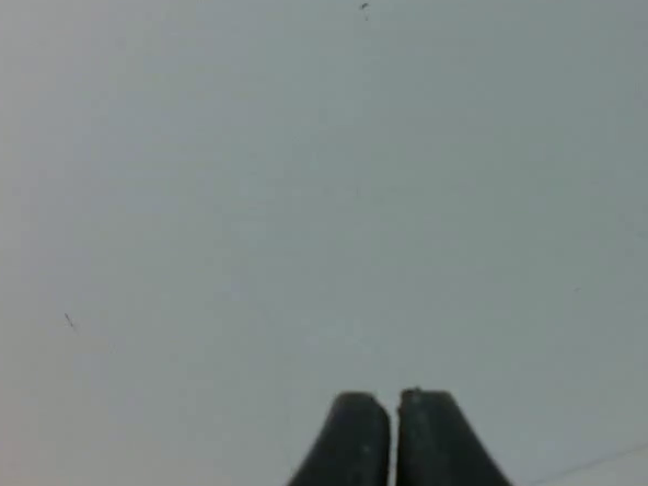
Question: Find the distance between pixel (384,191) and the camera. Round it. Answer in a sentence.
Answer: It's about 67 cm away.

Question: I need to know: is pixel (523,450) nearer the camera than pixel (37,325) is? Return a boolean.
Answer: False

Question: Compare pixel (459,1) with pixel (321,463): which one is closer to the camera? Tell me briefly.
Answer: Pixel (321,463).

